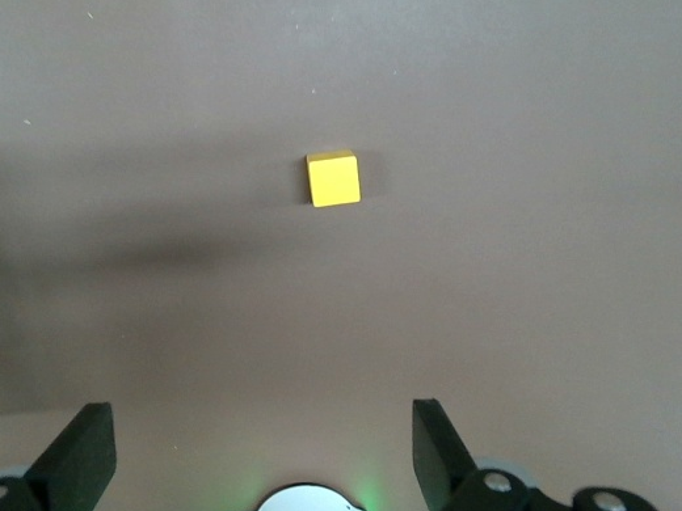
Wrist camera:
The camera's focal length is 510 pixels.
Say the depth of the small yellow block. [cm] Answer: 54.0 centimetres.
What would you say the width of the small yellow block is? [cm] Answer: Roughly 5.0 centimetres.
